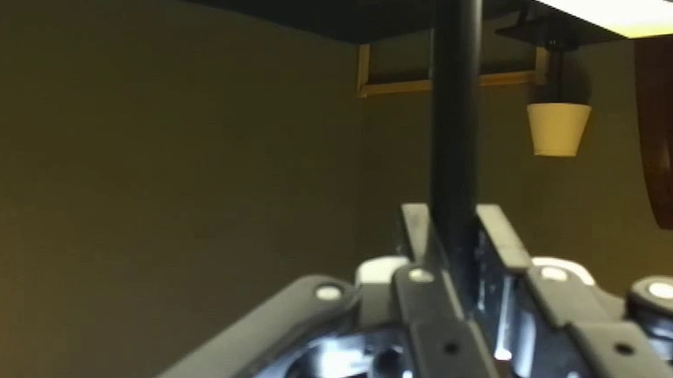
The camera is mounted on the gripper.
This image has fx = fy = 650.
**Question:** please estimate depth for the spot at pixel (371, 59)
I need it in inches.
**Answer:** 129.9 inches

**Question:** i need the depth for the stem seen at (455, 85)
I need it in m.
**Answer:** 0.161 metres

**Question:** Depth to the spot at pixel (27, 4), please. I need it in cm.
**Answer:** 230.7 centimetres

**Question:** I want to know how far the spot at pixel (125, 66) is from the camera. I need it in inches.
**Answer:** 100.1 inches

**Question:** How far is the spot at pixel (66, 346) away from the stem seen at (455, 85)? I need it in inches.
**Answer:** 103.8 inches

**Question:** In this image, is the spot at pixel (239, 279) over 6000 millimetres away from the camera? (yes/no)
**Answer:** no

